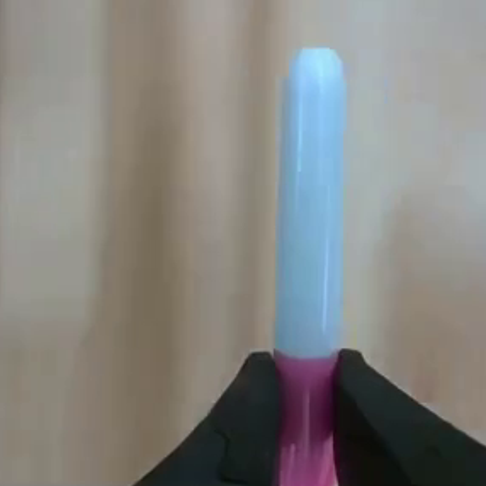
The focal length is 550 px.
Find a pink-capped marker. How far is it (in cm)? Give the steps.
Position in the image: (303, 427)
Edges: (278, 283), (341, 285)
Size in the image = √((341 - 278)² + (285 - 283)²) = 63 px
Physical size ≈ 1.1 cm
Distance = focal length × physical size / size in the image = 550 × 1.1 / 63 = 9.6 cm
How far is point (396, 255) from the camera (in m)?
0.164
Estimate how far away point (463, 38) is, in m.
0.158
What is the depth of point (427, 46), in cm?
15.9
